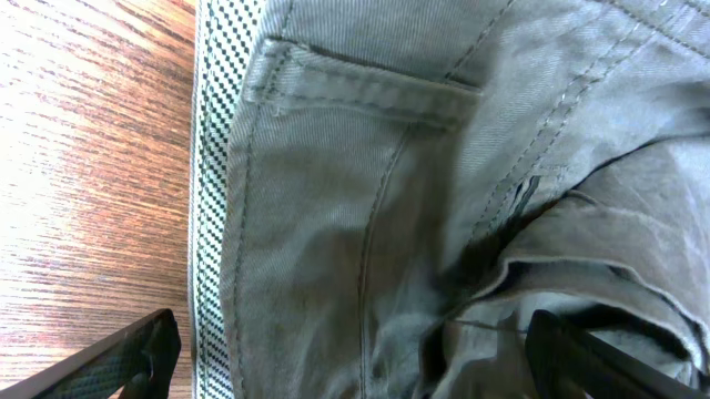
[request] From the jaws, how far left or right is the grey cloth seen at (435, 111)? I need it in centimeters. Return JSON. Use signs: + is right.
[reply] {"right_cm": 2.4}
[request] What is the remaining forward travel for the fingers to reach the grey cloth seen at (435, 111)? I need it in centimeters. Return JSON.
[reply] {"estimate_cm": 3.3}
